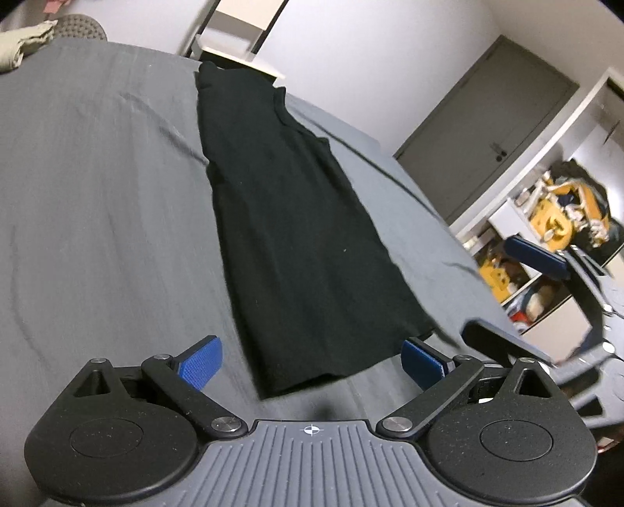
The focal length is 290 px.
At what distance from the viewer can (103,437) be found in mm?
45

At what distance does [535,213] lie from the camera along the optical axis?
4.512 feet

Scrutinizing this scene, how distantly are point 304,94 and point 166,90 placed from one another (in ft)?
5.381

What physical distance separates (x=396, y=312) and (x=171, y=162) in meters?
0.258

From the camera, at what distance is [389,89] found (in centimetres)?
183.3

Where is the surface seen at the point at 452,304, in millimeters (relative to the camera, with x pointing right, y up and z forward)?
(207, -51, 387)

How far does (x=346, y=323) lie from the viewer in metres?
0.228

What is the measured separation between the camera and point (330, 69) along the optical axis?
1.561 metres

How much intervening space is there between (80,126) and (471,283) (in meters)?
0.652

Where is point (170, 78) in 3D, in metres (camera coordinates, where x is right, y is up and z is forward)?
(-0.215, 0.291, 0.336)

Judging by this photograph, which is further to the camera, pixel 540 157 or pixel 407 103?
pixel 407 103

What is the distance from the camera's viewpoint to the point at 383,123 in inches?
82.87

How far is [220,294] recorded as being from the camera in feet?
0.594

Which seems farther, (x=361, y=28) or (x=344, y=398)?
(x=361, y=28)

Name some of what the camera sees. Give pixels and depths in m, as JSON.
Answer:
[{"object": "black garment", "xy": [288, 218], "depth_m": 0.266}, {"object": "grey bed", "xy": [97, 194], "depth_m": 0.164}]

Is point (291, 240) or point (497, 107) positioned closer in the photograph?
point (291, 240)

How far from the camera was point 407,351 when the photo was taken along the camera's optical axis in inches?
4.96

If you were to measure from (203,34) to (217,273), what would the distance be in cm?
157.5
